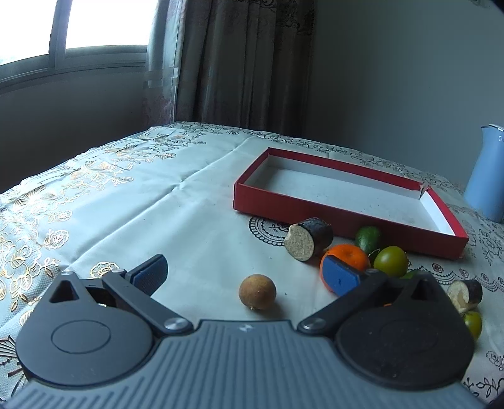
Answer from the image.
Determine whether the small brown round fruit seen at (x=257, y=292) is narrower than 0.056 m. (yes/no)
yes
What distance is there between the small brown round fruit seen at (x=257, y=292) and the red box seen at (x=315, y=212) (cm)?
roughly 12.1 cm
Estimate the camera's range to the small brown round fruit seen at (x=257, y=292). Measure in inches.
roughly 6.0 in
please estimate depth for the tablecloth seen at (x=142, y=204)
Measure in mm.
roughly 270 mm
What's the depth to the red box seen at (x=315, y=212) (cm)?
roughly 24.1 cm
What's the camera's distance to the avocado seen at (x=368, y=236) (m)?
roughly 0.213 m
